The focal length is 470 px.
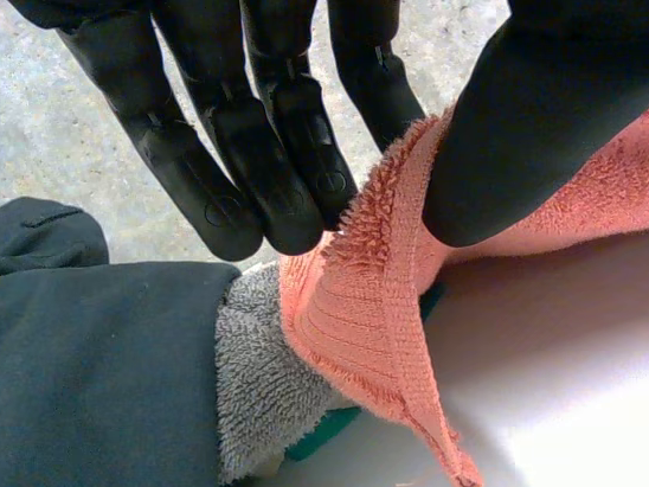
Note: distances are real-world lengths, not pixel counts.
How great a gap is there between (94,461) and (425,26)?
2.150ft

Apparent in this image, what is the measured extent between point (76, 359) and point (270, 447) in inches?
3.15

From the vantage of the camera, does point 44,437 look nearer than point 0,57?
Yes

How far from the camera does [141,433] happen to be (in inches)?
6.21

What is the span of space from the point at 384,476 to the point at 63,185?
1.805ft

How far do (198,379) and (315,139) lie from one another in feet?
0.322

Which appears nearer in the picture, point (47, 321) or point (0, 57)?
point (47, 321)

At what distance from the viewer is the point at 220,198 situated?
0.120 metres

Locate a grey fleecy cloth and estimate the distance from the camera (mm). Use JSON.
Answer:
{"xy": [256, 386], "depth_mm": 171}

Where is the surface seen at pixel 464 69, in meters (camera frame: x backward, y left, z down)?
(-0.671, -0.204, -0.252)

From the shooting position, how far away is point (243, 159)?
0.124 meters

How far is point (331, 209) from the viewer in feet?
0.435

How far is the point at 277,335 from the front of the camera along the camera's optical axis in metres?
0.182

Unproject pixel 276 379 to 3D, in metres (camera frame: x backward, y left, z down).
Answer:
(-0.172, 0.018, 0.051)

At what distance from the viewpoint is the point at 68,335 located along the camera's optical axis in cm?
18.6

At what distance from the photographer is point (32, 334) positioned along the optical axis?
0.191m

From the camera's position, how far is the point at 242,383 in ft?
0.561

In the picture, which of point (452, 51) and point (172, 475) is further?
point (452, 51)
